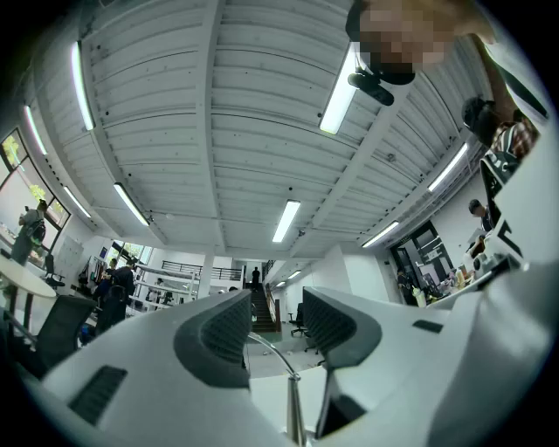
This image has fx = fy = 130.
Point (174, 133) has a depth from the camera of 4.5 ft.
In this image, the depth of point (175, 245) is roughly 11.5 ft.
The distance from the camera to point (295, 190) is 8.0 ft.
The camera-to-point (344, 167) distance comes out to 6.7 ft.
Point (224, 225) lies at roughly 10.2 ft from the camera.
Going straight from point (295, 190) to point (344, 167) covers 3.2 ft.
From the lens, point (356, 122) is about 4.7 ft away.
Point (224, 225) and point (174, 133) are 7.3 ft apart.
